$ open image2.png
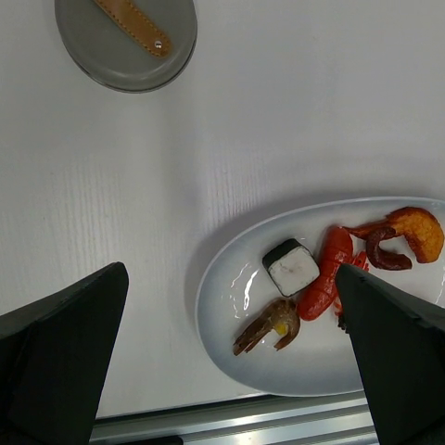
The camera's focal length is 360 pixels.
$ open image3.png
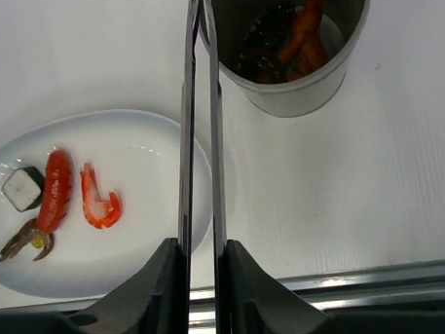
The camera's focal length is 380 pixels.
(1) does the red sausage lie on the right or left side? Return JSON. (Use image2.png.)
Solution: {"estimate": "right"}
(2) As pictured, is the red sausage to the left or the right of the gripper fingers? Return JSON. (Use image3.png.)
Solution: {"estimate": "left"}
